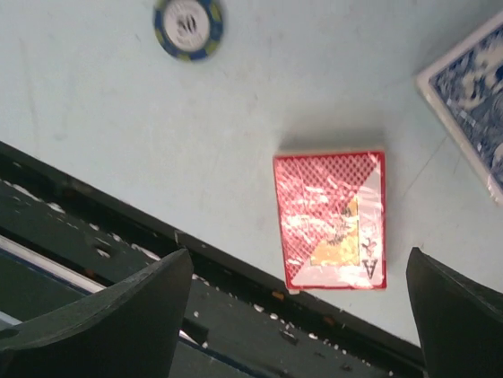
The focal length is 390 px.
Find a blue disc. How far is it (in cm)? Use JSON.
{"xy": [188, 24], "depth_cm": 22.2}
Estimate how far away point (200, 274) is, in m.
0.288
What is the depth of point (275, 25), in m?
0.217
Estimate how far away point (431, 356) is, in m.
0.122
